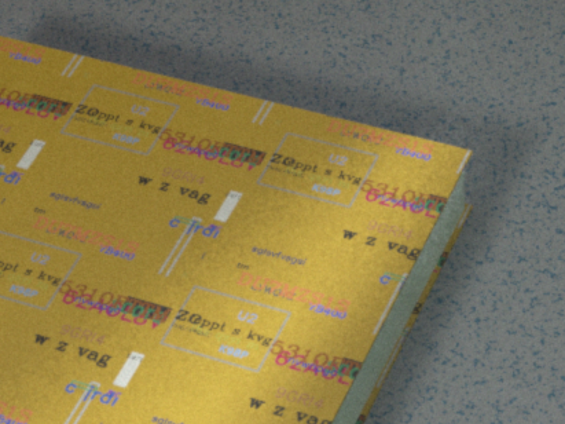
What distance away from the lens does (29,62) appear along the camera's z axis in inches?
21.66

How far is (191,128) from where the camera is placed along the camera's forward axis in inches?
20.80

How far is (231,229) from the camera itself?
1.651ft

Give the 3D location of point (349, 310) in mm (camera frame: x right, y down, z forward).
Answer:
(15, 22, 483)

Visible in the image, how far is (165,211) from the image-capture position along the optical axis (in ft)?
1.670

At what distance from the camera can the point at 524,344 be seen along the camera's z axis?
19.60 inches

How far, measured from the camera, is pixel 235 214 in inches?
19.94

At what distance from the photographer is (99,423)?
46.5 cm

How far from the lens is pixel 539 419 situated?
0.482m

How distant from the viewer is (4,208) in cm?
51.4
